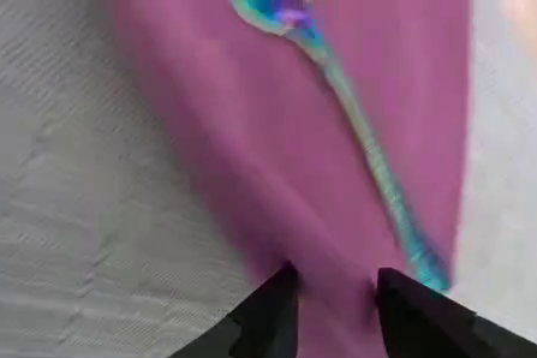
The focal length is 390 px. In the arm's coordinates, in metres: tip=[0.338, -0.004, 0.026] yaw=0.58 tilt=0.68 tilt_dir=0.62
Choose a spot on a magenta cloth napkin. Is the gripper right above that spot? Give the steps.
Magenta cloth napkin: at (245, 102)
Going straight down, the gripper lands at: (316, 274)
Gap right in the image ≈ -0.013 m
Gap up in the image ≈ 0.050 m
Image right, in the arm's axes = (cos(yaw), sin(yaw)) = (cos(0.58), sin(0.58)) = (0.836, 0.548)
Image up, in the arm's axes = (-sin(yaw), cos(yaw)) = (-0.548, 0.836)
Move = gap right * image right + gap up * image up = -0.013 * (0.836, 0.548) + 0.050 * (-0.548, 0.836) = (-0.038, 0.035) m
Goal = tip + move = (0.338, -0.004) + (-0.038, 0.035) = (0.300, 0.031) m
Distance to move = sqrt((-0.038)^2 + 0.035^2) = 0.052 m
Lined up (within 0.02 m)? 0.052 >= 0.02, so no
